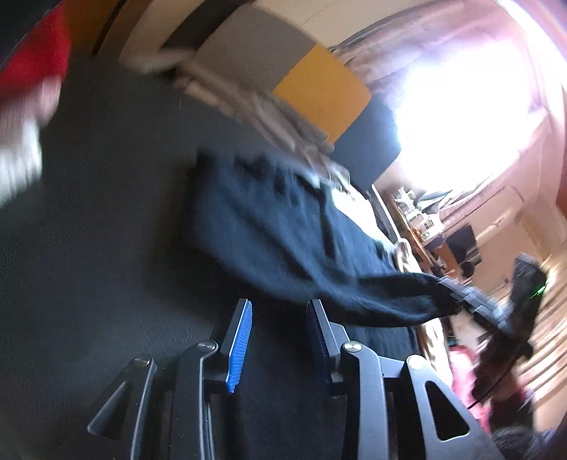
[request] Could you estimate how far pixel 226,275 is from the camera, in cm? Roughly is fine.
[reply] That's 18 cm.
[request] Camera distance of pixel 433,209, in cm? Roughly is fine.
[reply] It's 153 cm away.
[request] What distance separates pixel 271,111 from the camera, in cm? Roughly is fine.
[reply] The depth is 69 cm.
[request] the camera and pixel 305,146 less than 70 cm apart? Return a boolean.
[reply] False
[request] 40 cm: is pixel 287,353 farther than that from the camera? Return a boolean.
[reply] False
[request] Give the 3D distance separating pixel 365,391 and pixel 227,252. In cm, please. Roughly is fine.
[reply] Around 14 cm, point to point.
